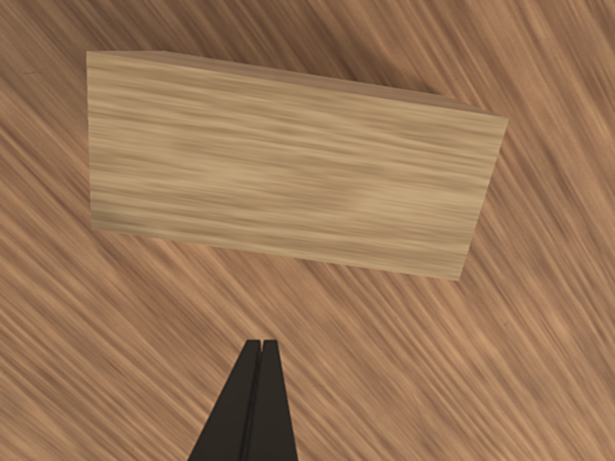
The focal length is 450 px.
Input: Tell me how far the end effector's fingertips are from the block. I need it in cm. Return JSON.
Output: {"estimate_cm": 6}
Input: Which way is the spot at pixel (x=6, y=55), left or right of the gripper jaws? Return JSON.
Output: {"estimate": "left"}
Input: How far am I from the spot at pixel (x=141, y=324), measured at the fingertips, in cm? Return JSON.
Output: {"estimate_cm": 14}
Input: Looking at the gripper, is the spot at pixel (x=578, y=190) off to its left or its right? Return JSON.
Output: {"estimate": "right"}
